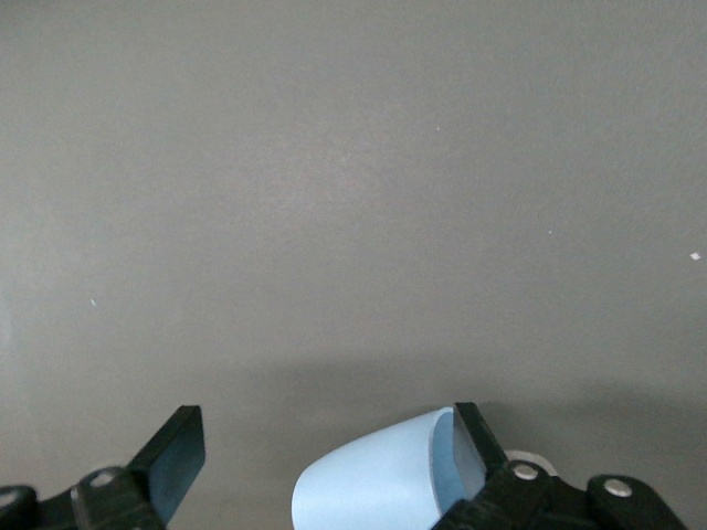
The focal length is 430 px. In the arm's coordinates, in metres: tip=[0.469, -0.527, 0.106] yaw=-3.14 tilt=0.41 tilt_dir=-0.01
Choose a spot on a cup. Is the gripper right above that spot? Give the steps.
Cup: at (376, 475)
Spot straight below the gripper: (413, 355)
Gap right in the image ≈ 0.000 m
Gap up in the image ≈ -0.043 m
Image right, in the arm's axes = (cos(yaw), sin(yaw)) = (cos(-3.14), sin(-3.14)) = (-1.000, -0.002)
Image up, in the arm's axes = (-sin(yaw), cos(yaw)) = (0.002, -1.000)
Move = gap right × image right + gap up × image up = 0.000 × (-1.000, -0.002) + (-0.043) × (0.002, -1.000) = (0.000, 0.043) m
New position = tip + move = (0.469, -0.527) + (0.000, 0.043) = (0.469, -0.484) m
Length of the move = √(0.000² + 0.043²) = 0.043 m
Lined up (within 0.02 m)? 0.043 ≥ 0.02, so no
